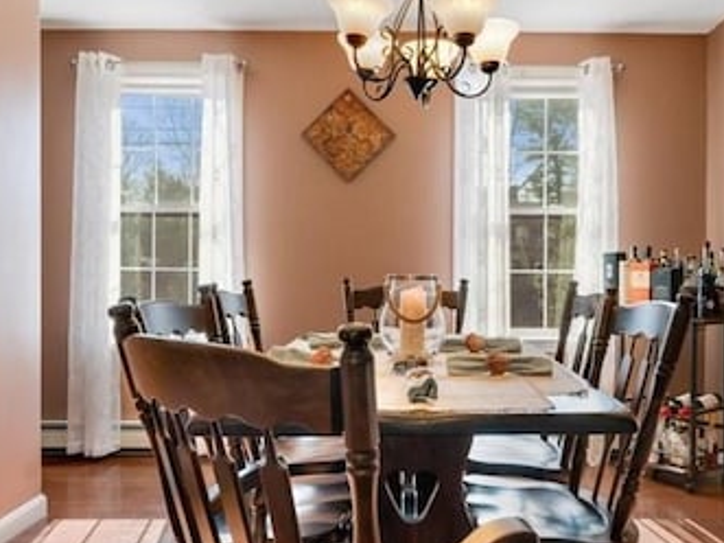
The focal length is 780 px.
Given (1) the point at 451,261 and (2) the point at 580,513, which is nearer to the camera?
(2) the point at 580,513

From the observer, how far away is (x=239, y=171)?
14.2 feet

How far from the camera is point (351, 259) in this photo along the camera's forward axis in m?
4.38

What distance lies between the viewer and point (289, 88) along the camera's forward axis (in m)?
4.40

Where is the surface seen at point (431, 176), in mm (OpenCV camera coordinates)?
(401, -536, 4355)

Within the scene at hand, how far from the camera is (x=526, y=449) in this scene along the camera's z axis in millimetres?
2533

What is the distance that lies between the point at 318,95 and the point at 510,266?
1452 mm

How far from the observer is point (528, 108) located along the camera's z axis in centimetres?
439

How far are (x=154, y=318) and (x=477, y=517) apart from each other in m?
1.01

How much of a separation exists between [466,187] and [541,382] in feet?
8.31

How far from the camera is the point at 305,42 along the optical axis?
4398 mm

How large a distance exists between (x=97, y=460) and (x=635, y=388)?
3.05m

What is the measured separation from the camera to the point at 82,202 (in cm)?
433

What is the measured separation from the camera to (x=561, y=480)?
2.28 meters

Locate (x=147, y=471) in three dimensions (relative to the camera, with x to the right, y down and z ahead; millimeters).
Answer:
(-1086, 1023, 4049)

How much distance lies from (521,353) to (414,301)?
37 centimetres

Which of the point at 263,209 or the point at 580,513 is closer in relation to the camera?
the point at 580,513

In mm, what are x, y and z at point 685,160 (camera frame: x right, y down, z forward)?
(1845, -628, 4288)

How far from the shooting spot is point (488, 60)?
2.57m

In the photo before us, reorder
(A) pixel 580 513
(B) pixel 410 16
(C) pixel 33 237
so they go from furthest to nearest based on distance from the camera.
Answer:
(B) pixel 410 16 > (C) pixel 33 237 > (A) pixel 580 513

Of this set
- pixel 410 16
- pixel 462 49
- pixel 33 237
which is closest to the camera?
pixel 462 49

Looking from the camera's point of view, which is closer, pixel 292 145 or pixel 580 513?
pixel 580 513

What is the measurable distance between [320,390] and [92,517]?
2825 millimetres
